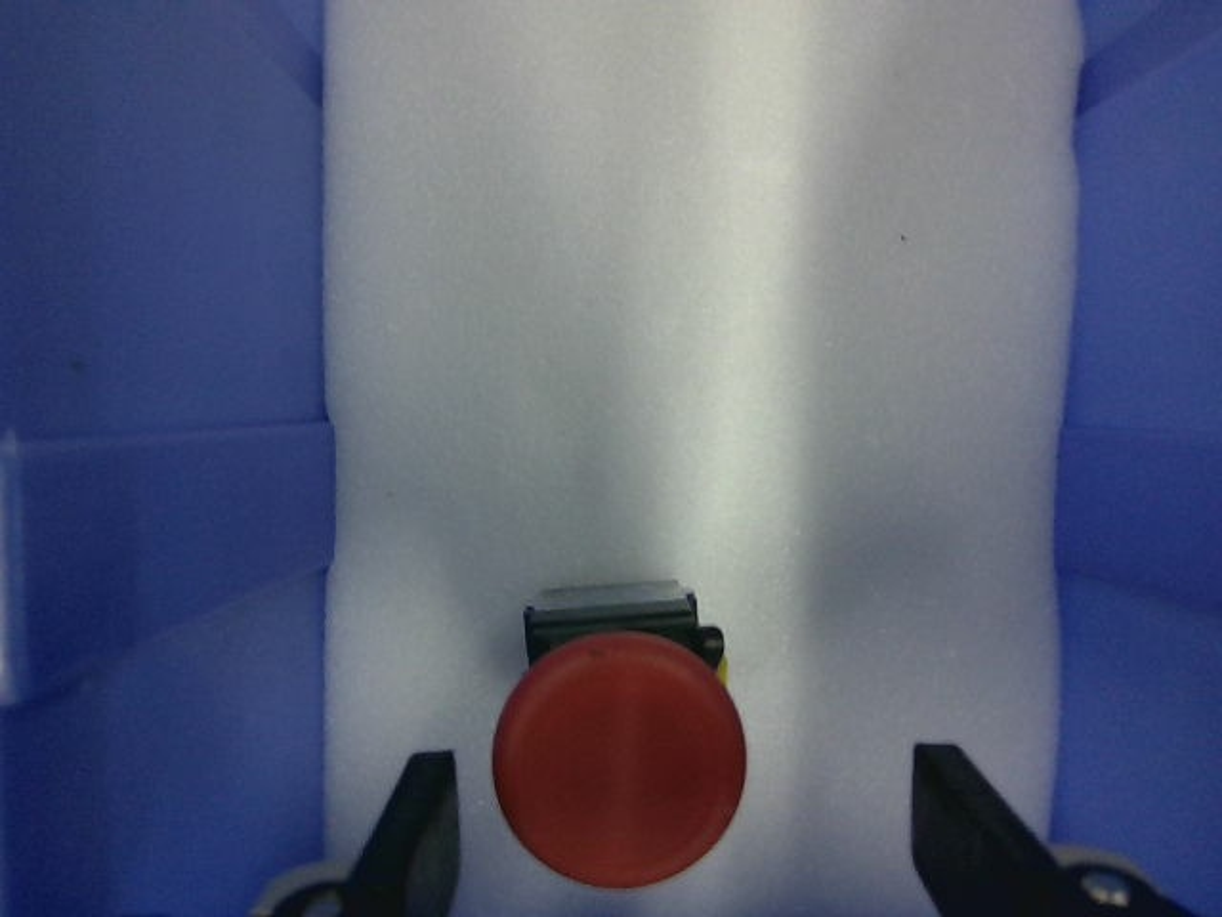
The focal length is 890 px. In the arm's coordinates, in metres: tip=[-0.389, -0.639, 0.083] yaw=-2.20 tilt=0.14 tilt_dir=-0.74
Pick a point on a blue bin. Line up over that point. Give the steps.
Blue bin: at (167, 444)
Spot straight below the gripper: (680, 778)
Offset right in the image ≈ -0.079 m
Offset up in the image ≈ 0.060 m
Image right, in the arm's axes = (cos(yaw), sin(yaw)) = (cos(-2.20), sin(-2.20)) = (-0.589, -0.808)
Image up, in the arm's axes = (-sin(yaw), cos(yaw)) = (0.808, -0.589)
Move = offset right * image right + offset up * image up = -0.079 * (-0.589, -0.808) + 0.060 * (0.808, -0.589) = (0.095, 0.028) m
Goal = tip + move = (-0.389, -0.639) + (0.095, 0.028) = (-0.294, -0.611) m
Length of the move = sqrt(0.095^2 + 0.028^2) = 0.099 m
Lined up to begin with (within 0.02 m)? 0.099 >= 0.02, so no
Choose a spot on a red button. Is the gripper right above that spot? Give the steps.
Red button: at (617, 749)
Spot straight below the gripper: (680, 778)
Offset right in the image ≈ -0.010 m
Offset up in the image ≈ 0.011 m
Image right, in the arm's axes = (cos(yaw), sin(yaw)) = (cos(-2.20), sin(-2.20)) = (-0.589, -0.808)
Image up, in the arm's axes = (-sin(yaw), cos(yaw)) = (0.808, -0.589)
Move = offset right * image right + offset up * image up = -0.010 * (-0.589, -0.808) + 0.011 * (0.808, -0.589) = (0.015, 0.002) m
Goal = tip + move = (-0.389, -0.639) + (0.015, 0.002) = (-0.374, -0.637) m
Length of the move = sqrt(0.015^2 + 0.002^2) = 0.015 m
Lined up (within 0.02 m)? 0.015 < 0.02, so yes
